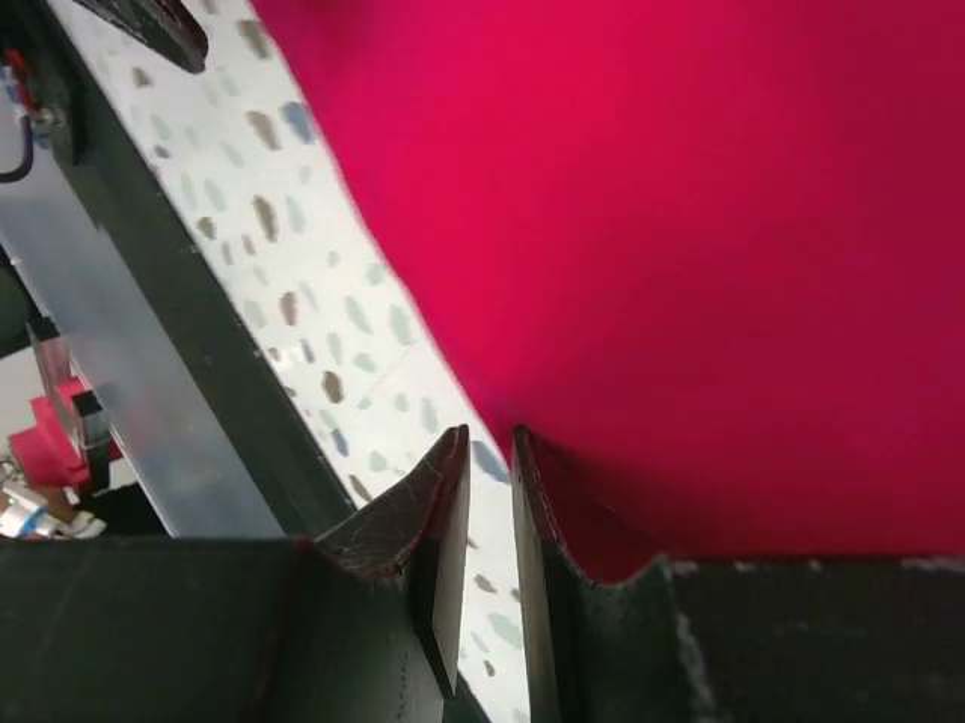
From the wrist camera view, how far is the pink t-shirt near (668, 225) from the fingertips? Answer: roughly 7.2cm
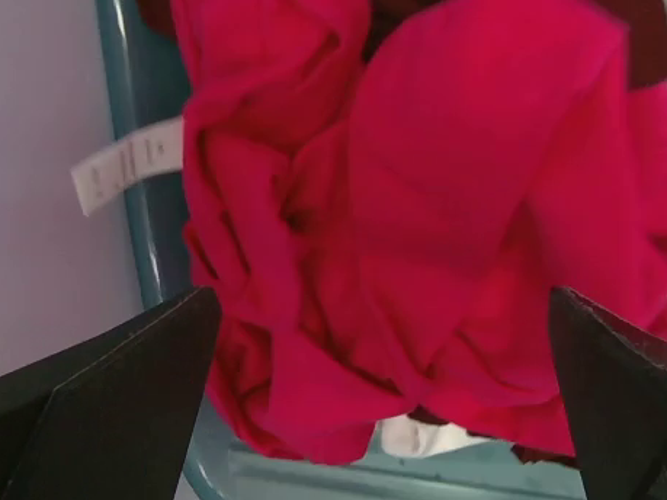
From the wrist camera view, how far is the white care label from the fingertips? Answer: roughly 12.0cm
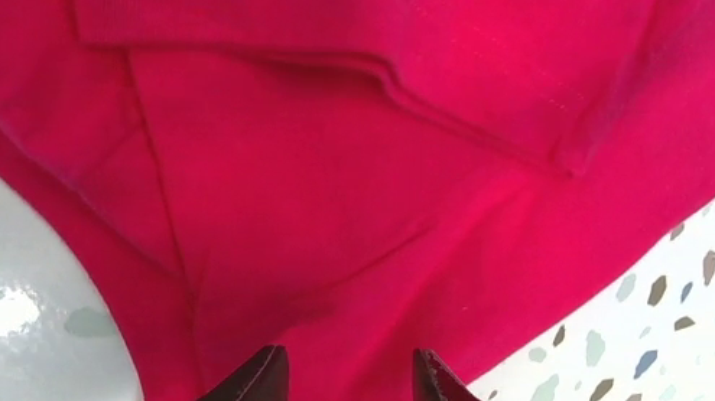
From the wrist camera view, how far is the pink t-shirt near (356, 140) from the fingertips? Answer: roughly 6.2cm
